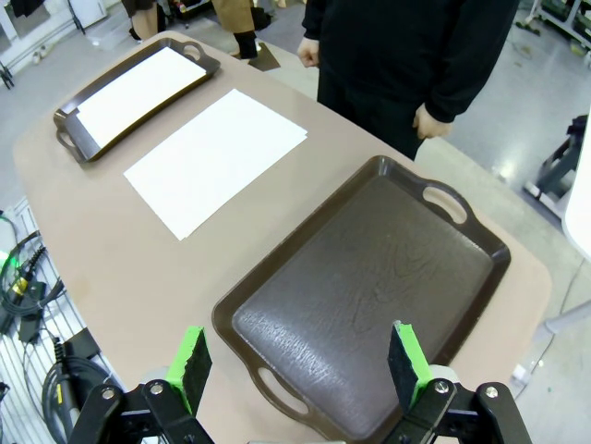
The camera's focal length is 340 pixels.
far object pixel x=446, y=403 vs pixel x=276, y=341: Pixel x=276, y=341
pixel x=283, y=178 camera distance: 510 mm
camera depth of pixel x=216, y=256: 460 mm
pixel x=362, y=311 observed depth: 412 mm
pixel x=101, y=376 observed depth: 442 mm
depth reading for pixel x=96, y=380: 439 mm
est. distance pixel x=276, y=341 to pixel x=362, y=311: 115 mm
